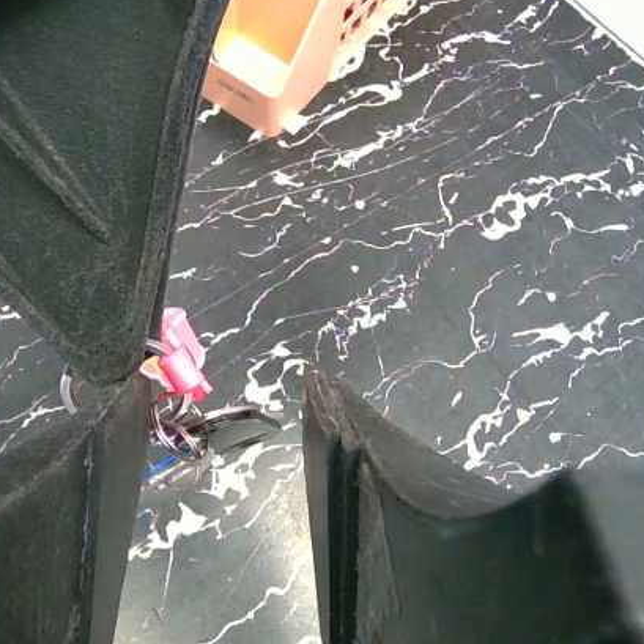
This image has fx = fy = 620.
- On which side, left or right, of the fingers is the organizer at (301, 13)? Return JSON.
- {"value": "right"}
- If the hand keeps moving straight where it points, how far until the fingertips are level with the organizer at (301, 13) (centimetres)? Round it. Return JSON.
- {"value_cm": 33}
